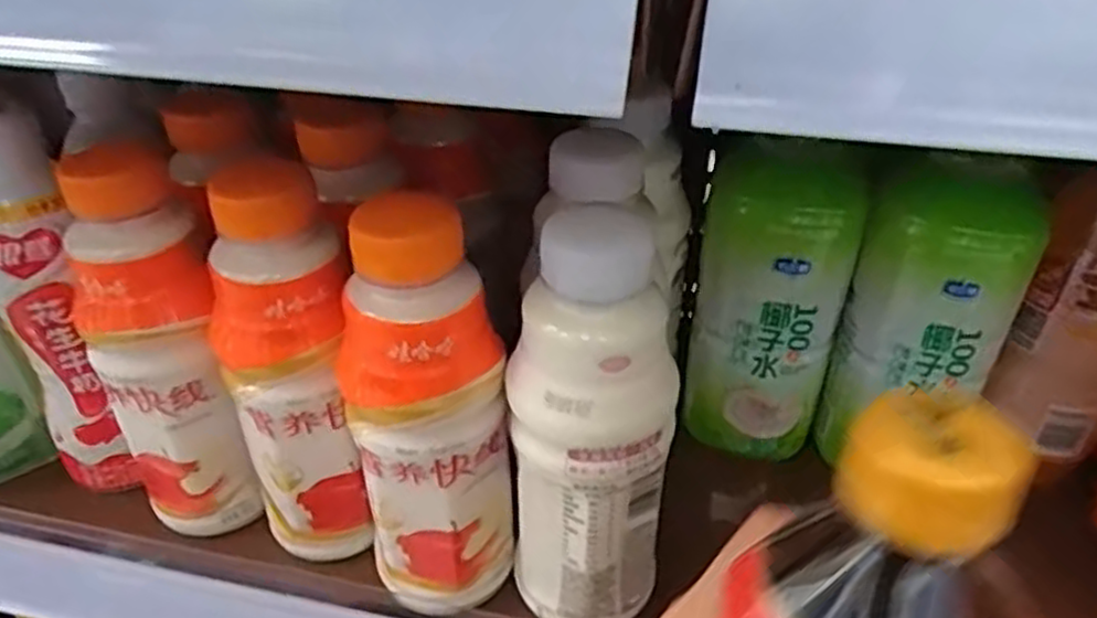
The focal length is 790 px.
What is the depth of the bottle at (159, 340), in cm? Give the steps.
Edges: (108, 142), (200, 538)
Physical size ≈ 18.7 cm
Size in the image = √((200 - 108)² + (538 - 142)²) = 407 px
Depth = focal length · physical size / size in the image = 790 · 18.7 / 407 = 36.3 cm
